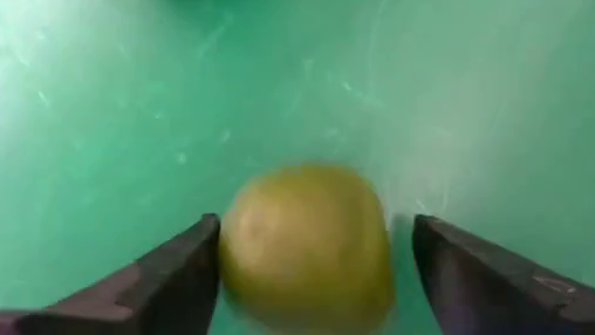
**Question:** Distance of the round yellow-green fruit near (306,247) from the lens, in m? Use a full sentence.
**Answer:** Measured from the camera, the round yellow-green fruit near (306,247) is 0.088 m away.

**Question:** The spot at (425,313) is how far from the camera, in m? Use a full sentence.
**Answer:** The distance from the camera to the spot at (425,313) is 0.120 m.

**Question:** Estimate depth: the spot at (279,2). Use m. Use a full sentence.
**Answer:** The spot at (279,2) lies at roughly 0.139 m from the camera.

